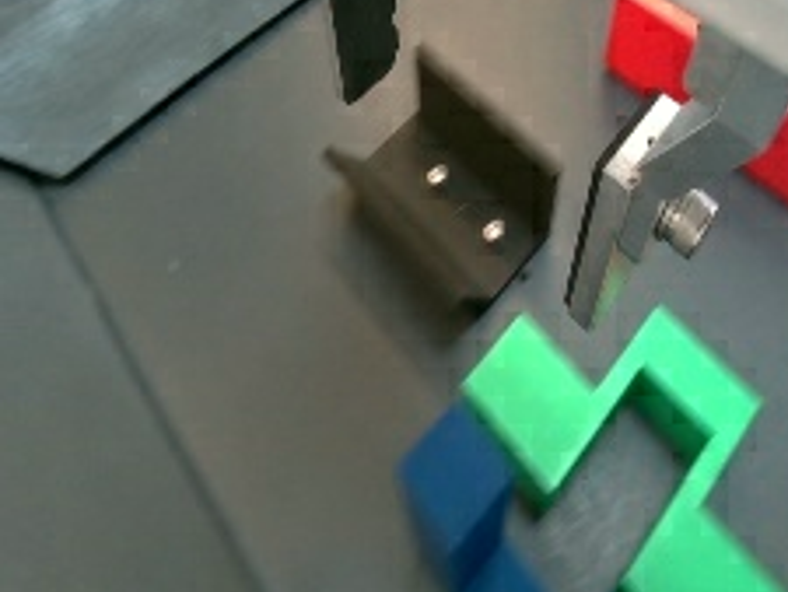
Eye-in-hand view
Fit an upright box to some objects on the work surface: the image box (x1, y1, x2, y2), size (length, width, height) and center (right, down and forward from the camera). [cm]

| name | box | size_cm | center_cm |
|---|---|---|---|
| blue block | [399, 406, 511, 592] | [3.3, 3.2, 10.0] | [2.7, 7.3, 23.2] |
| black metal bracket | [326, 49, 560, 312] | [11.7, 8.6, 4.5] | [2.8, -5.1, 34.0] |

